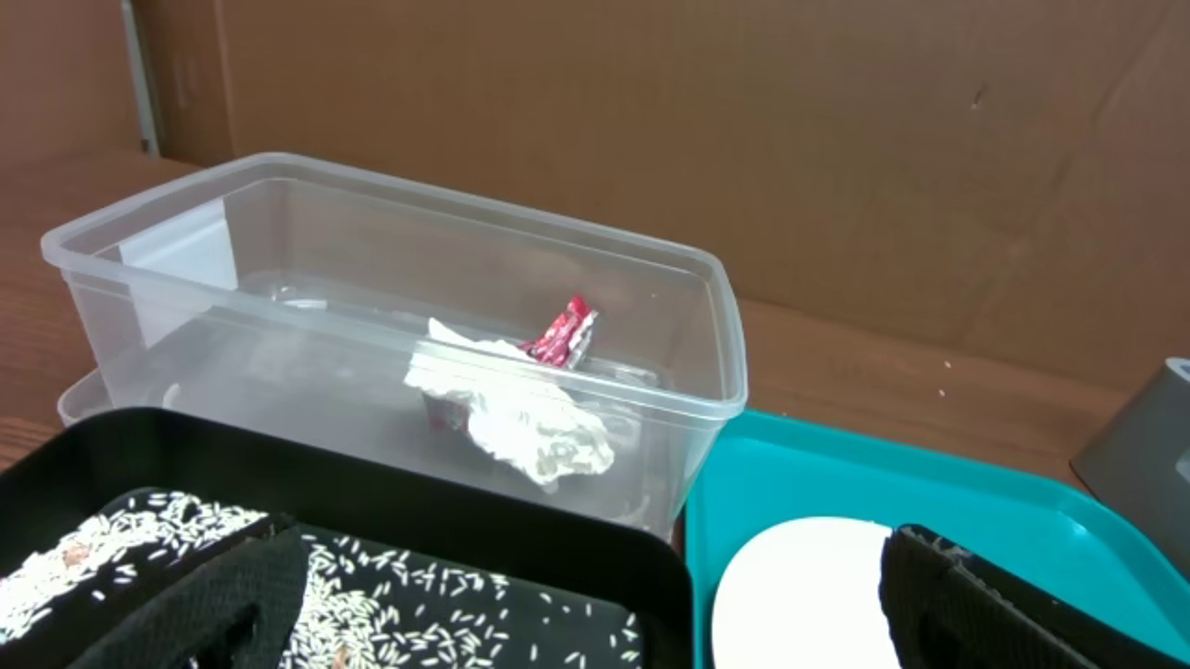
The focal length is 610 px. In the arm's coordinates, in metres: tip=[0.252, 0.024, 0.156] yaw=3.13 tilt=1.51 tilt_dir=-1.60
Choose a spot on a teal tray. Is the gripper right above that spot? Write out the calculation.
Teal tray: at (791, 471)
Going straight down, the gripper lands: below the image
Gap right in the image ~ 0.166 m
Gap up in the image ~ 0.232 m
Image right, in the arm's axes = (cos(yaw), sin(yaw)) = (cos(3.13), sin(3.13)) = (-1.000, 0.012)
Image up, in the arm's axes = (-sin(yaw), cos(yaw)) = (-0.012, -1.000)
Move = gap right * image right + gap up * image up = 0.166 * (-1.000, 0.012) + 0.232 * (-0.012, -1.000) = (-0.169, -0.230) m
New position = tip + move = (0.252, 0.024) + (-0.169, -0.230) = (0.083, -0.206) m
Length of the move = sqrt((-0.169)**2 + (-0.230)**2) = 0.285 m
Lined up (within 0.02 m)? 0.285 >= 0.02, so no
